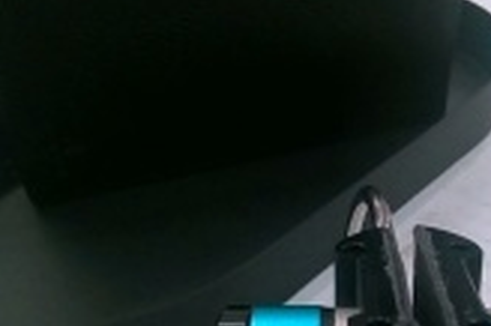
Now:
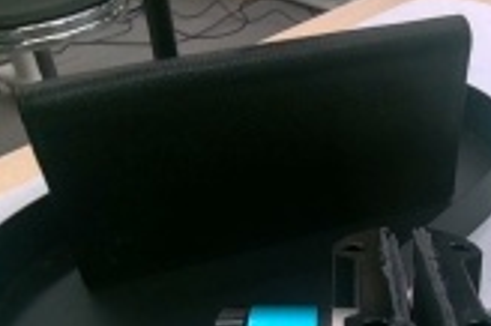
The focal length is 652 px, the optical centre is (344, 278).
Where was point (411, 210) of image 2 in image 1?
[399, 129]
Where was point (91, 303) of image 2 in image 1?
[38, 222]
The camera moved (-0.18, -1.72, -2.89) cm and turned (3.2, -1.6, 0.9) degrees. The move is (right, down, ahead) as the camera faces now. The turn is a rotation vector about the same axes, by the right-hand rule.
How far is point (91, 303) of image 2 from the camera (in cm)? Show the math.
In image 1: (38, 222)
Lens distortion: small
With the camera's turn undone = (38, 222) rotated by (-3.2, 1.6, -0.9) degrees = (60, 264)
Shift in y = 264 − 303 = -39 px
Pixels from centre = 264 − 278 = -14 px
Depth = (focal length × move down − pixels from centre × move ahead) / shift = (652 × (-1.72) − (-14) × (-2.89)) / (-39) = (-1121.44 − 40.46) / (-39) = -1161.9 / (-39) = 29.8 cm
